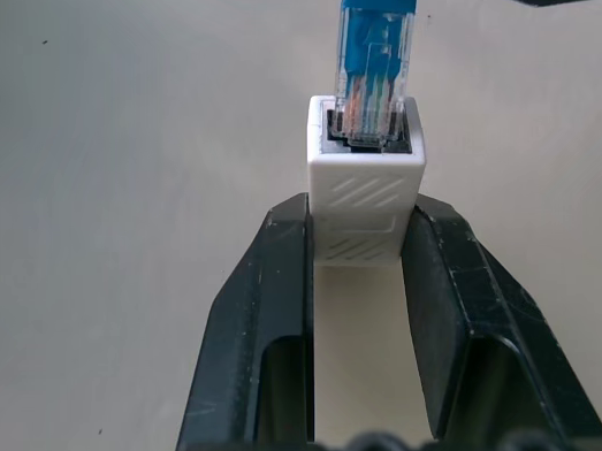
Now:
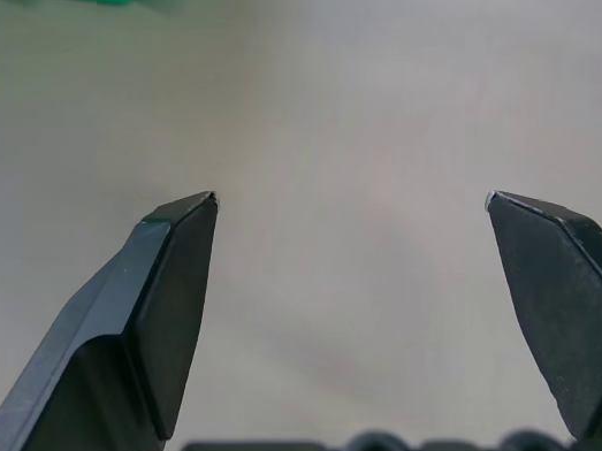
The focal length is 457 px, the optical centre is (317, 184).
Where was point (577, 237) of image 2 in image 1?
on the gripper
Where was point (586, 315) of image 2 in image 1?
on the gripper
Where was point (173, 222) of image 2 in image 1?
on the gripper
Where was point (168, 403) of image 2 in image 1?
on the gripper
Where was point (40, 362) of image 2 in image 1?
on the gripper
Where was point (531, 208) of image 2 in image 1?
on the gripper
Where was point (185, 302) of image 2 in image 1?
on the gripper
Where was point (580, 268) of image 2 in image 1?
on the gripper
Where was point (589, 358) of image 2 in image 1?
on the gripper
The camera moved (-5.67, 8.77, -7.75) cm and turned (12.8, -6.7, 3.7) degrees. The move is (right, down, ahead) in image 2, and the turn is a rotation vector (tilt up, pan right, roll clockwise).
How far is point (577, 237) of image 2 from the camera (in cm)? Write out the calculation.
Same point in image 1: it moves with the camera, so can't triangulate
Depth ≈ 7.3 cm
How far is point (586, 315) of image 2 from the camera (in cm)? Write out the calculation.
Same point in image 1: it moves with the camera, so can't triangulate
Depth ≈ 6.8 cm
